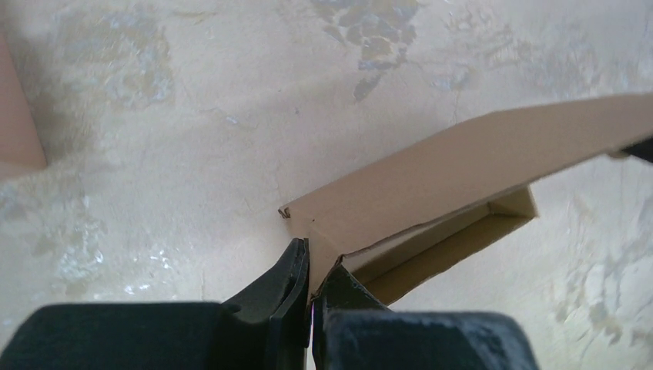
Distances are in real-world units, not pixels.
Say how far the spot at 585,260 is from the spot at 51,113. About 48.7cm
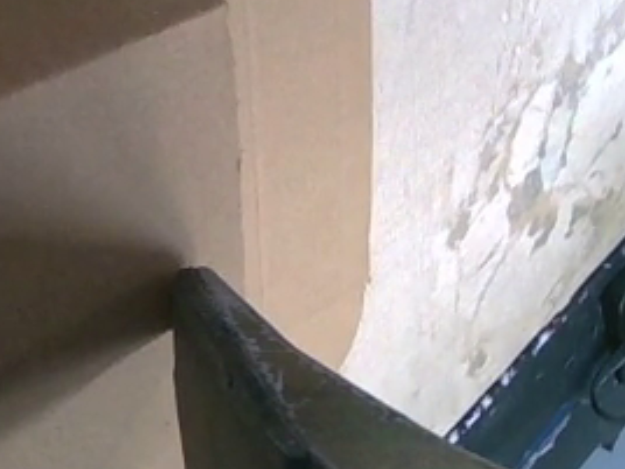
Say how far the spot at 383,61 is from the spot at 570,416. About 28.2cm
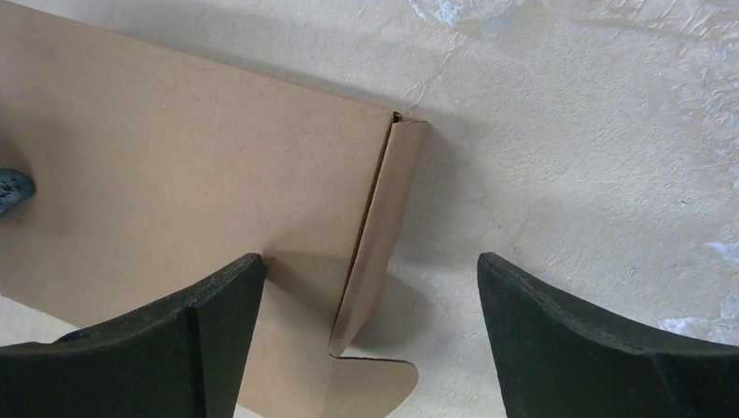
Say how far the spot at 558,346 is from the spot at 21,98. About 21.8cm
